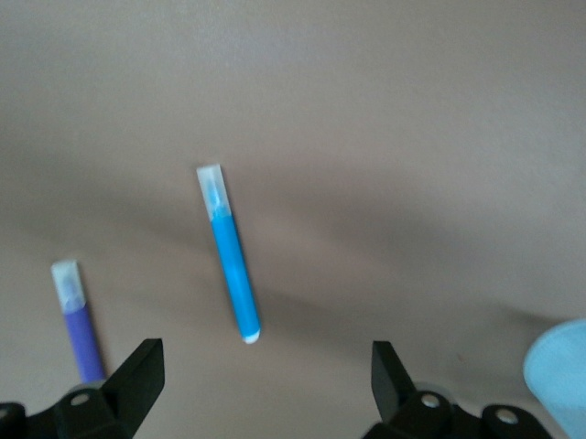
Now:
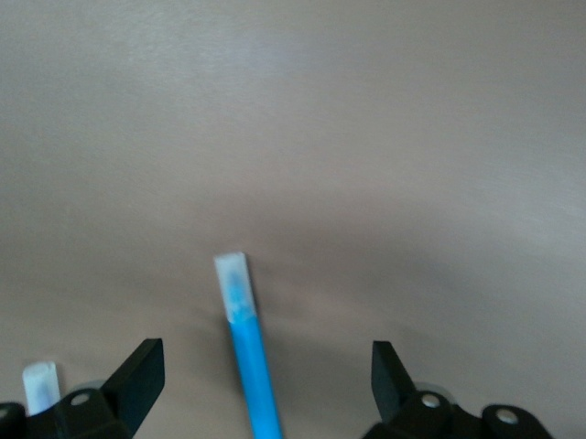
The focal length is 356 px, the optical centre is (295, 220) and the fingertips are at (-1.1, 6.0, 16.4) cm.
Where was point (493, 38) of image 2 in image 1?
out of view
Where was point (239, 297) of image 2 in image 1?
[217, 199]
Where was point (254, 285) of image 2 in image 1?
[229, 190]
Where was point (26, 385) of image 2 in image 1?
[55, 276]
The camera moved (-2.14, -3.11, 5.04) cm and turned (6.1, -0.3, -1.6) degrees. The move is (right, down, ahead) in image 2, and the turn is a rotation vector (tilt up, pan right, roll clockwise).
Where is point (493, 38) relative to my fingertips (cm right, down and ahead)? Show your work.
Same point in image 1: out of view, so can't triangulate
Depth by eye ≈ 16.7 cm
Right of the camera ≈ 9.4 cm
Down from the camera ≈ -8.7 cm
From the fingertips = (right, down, depth) - fingertips = (9.4, -8.7, 16.7) - (-1.1, 6.0, 16.4) = (10.5, -14.7, 0.3) cm
Would closing now pinch that exact spot? no
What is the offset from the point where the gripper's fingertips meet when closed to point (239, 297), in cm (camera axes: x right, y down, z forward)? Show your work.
Same point in image 1: (217, 199)
Lens distortion: small
Without the rotation = (217, 199) rotated by (-6.1, 0.3, 1.6) degrees = (219, 235)
Parallax in y = 235 - 297 = -62 px
Pixels from centre = 235 - 220 = 15 px
Depth = (focal length * move down - pixels from centre * move ahead) / parallax = (356 * (-3.11) - 15 * 5.04) / (-62) = (-1107.16 - 75.6) / (-62) = -1182.76 / (-62) = 19.1 cm
Right of the camera = (x - centre x) * depth / focal length = (239 - 295) * 19.1 / 356 = -3.0 cm
Down from the camera = (y - centre y) * depth / focal length = (297 - 220) * 19.1 / 356 = 4.1 cm
From the fingertips = (right, down, depth) - fingertips = (-3.0, 4.1, 19.1) - (-1.1, 6.0, 16.4) = (-1.9, -1.9, 2.7) cm
Would closing now pinch that exact spot? no
